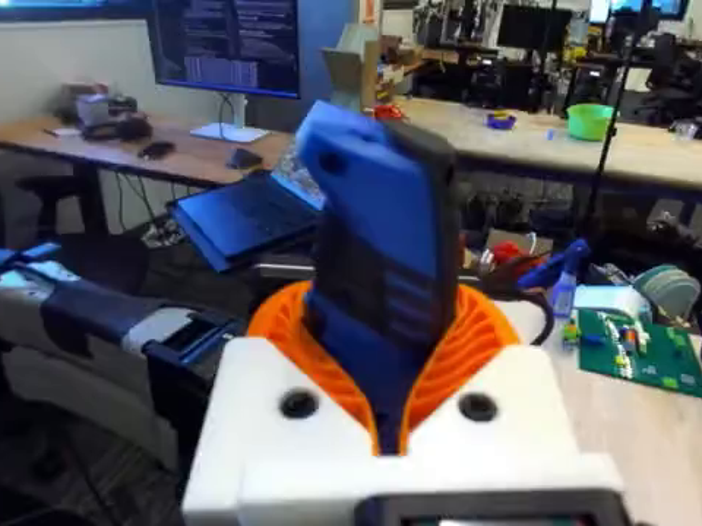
Say which is more distant from the camera: the spot at <48, 98> or the spot at <290, 165>.
=> spot at <48, 98>
